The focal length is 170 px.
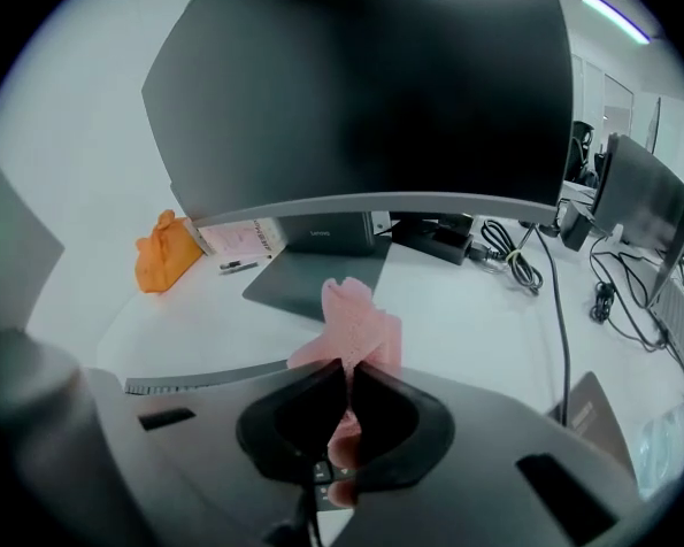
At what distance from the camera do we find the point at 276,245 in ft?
1.145

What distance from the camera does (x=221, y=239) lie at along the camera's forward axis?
38.4 centimetres

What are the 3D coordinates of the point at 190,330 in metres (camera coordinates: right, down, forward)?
(-0.268, 0.099, 0.245)

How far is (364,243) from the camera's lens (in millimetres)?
259

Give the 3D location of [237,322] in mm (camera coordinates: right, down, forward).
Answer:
(-159, 74, 239)

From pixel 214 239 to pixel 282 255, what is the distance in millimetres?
227

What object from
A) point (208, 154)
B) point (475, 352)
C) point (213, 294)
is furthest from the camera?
point (213, 294)

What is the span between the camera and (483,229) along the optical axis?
0.217m

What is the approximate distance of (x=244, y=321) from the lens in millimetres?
238

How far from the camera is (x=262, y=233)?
1.104ft

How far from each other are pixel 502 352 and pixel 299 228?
0.327m

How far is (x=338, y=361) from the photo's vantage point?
9.6cm

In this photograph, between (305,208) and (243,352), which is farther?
(243,352)

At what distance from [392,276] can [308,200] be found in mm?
151

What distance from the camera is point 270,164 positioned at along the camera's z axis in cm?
15.4

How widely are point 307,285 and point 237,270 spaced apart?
0.206m

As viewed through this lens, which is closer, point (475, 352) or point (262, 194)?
point (475, 352)

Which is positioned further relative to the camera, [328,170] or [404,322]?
[404,322]

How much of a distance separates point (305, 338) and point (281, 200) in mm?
159

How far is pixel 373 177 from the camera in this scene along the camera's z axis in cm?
13.0

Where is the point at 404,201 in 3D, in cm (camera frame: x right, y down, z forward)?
(5.0, -5.9, 13.1)

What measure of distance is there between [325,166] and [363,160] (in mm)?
34

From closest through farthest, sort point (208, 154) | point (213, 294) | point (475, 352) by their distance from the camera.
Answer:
point (475, 352), point (208, 154), point (213, 294)
